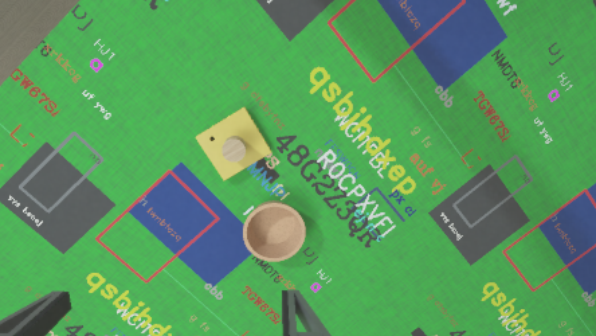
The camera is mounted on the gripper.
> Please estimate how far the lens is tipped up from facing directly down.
14 deg
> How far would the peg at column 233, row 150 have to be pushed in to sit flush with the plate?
2.5 centimetres
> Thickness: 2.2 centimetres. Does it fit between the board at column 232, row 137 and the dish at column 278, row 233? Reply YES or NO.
YES
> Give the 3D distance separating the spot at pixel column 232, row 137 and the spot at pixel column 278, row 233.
13.2 centimetres
